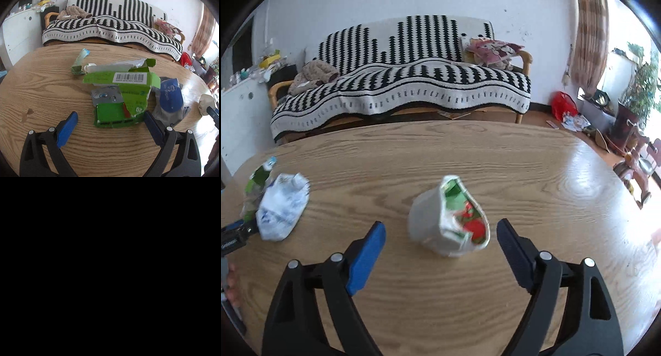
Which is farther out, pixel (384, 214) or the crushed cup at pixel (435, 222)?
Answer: pixel (384, 214)
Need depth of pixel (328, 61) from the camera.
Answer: 33.7 inches
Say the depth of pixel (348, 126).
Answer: 30.8 inches
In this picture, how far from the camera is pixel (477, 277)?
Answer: 5.1 inches
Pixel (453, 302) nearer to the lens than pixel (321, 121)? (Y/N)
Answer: Y
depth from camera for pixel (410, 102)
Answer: 29.3 inches
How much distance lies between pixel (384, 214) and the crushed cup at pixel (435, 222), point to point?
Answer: 3.9 inches
